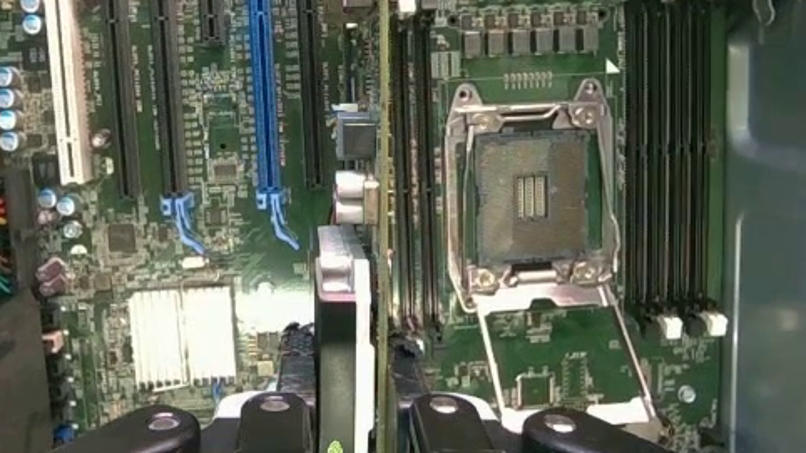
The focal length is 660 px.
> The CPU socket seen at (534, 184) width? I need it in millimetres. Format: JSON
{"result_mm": 75}
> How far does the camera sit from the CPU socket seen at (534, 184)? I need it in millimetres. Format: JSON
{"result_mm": 293}
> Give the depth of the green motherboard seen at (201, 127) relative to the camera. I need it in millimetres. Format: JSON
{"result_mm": 285}
